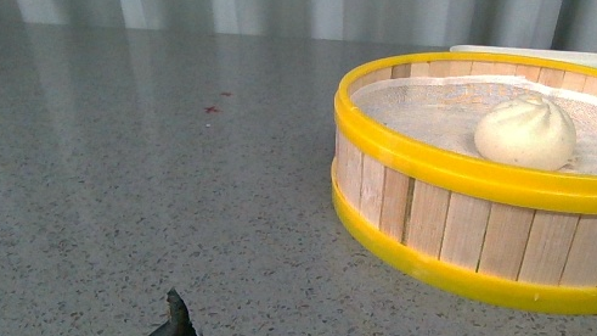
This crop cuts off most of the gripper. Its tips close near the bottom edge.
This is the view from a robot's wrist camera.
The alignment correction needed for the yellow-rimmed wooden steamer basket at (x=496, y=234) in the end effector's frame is 5.4 centimetres right and 3.7 centimetres down.
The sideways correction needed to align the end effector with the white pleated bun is 9.0 centimetres right.
